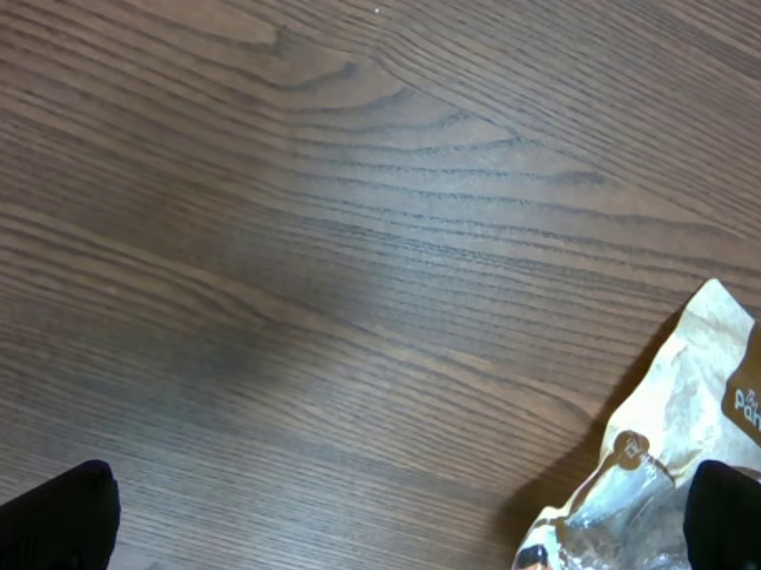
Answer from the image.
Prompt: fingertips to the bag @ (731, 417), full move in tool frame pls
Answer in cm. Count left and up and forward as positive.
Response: [-21.2, -14.1, 19.8]

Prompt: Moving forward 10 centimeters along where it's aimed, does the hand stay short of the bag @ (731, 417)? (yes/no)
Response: Yes.

